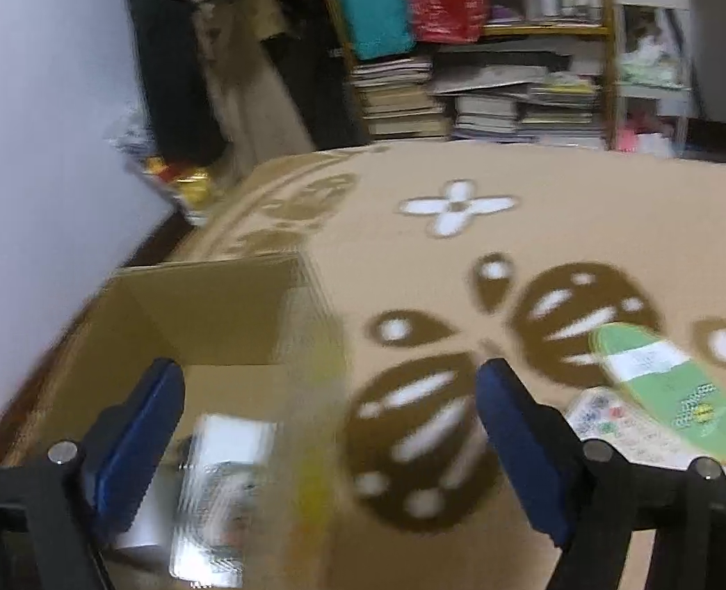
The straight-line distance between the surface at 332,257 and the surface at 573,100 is 0.899 metres.
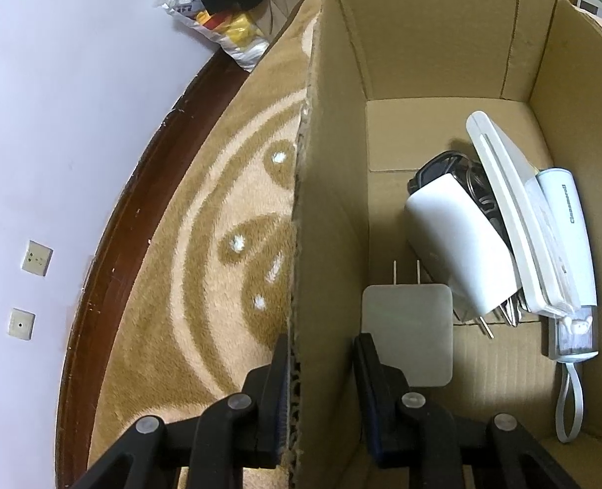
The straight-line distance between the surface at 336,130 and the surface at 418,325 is 0.093 metres.
